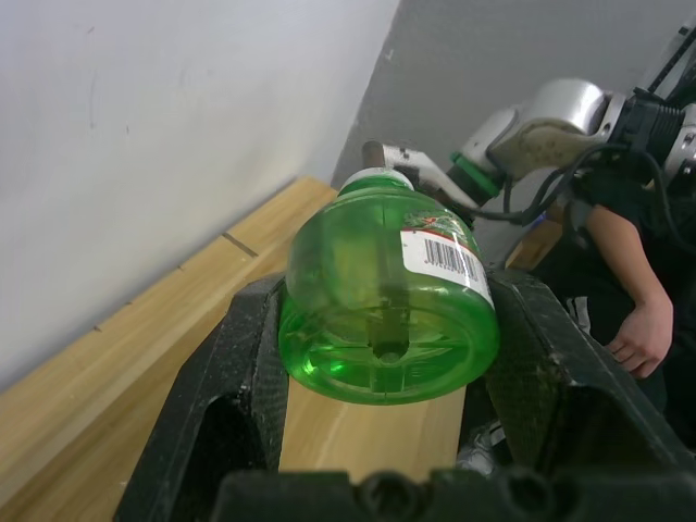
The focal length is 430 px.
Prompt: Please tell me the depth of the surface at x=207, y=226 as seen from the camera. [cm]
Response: Approximately 41.7 cm

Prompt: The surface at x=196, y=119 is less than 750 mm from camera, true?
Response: Yes

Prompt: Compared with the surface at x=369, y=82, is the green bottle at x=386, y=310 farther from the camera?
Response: No

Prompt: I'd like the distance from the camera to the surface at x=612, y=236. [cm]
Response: Approximately 73.2 cm

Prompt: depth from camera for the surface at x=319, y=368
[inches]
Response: Approximately 3.5 in

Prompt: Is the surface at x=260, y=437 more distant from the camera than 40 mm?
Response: Yes

